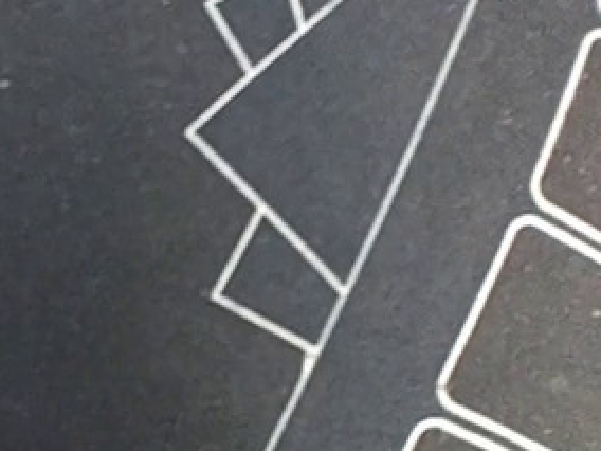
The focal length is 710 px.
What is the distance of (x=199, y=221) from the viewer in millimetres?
109

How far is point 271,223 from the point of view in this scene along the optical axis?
0.110m

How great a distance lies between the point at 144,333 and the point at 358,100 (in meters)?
0.049

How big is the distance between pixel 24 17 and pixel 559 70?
0.290 feet

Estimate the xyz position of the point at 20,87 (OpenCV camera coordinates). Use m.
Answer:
(-0.045, -0.023, 0.108)

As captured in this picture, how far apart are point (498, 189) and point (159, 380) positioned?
6.2cm

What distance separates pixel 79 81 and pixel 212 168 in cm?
2.6

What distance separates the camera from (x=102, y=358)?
108 millimetres

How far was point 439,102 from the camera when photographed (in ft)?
0.366

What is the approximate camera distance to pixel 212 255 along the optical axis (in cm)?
10.9

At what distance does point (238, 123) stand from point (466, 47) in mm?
39

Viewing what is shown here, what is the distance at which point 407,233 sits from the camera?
0.111 meters

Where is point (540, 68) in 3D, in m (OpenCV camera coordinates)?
(0.040, -0.026, 0.113)

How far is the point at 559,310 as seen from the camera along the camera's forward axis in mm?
112

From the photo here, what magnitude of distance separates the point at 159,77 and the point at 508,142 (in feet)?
0.185

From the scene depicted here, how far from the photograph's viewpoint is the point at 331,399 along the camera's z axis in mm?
109

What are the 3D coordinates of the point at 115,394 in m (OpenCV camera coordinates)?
(-0.029, 0.027, 0.107)

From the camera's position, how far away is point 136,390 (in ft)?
0.353
